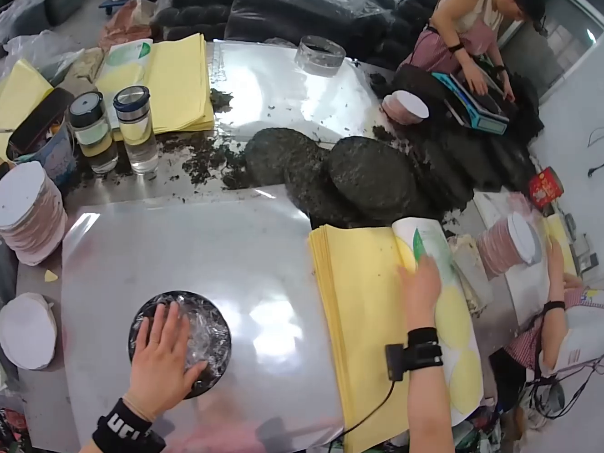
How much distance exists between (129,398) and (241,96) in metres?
0.747

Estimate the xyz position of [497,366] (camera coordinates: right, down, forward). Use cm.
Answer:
(122.5, 80.9, 124.0)

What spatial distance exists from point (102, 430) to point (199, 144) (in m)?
0.609

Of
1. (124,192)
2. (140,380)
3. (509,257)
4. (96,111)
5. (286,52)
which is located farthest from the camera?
(286,52)

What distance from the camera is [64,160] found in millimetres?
437

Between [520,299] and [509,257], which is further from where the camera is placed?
[520,299]

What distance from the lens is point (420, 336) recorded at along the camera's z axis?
0.447m

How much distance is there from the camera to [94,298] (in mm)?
379

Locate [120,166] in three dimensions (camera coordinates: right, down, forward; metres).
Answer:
(-0.409, -0.147, 0.528)

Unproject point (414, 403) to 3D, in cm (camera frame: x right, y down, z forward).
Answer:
(19.8, 29.4, 37.7)

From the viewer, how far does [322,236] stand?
548 millimetres

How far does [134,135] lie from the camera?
1.329 ft

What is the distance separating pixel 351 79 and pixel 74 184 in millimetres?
948

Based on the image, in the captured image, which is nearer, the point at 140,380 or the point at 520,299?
the point at 140,380

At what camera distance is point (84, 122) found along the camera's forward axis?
37.8 centimetres

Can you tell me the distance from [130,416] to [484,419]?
148.3 centimetres

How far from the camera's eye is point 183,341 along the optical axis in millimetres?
380

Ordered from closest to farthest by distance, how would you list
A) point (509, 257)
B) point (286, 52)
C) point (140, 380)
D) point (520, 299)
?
point (140, 380) → point (509, 257) → point (520, 299) → point (286, 52)

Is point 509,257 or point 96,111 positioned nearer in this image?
point 96,111

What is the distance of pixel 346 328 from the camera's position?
19.10 inches

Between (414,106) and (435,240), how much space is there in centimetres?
48.8

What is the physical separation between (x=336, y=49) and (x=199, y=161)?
788 mm

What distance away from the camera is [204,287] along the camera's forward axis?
0.473 m
